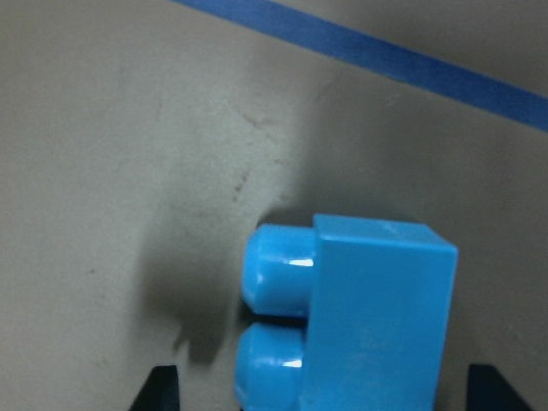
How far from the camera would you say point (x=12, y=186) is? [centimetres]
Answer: Around 15.8cm.
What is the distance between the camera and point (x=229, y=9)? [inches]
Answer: Around 5.8in.
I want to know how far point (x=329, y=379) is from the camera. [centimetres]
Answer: Around 13.4cm.
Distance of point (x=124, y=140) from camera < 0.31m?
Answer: Yes.
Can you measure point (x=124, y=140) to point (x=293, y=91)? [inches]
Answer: Around 2.2in.
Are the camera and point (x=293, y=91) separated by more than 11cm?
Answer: Yes.
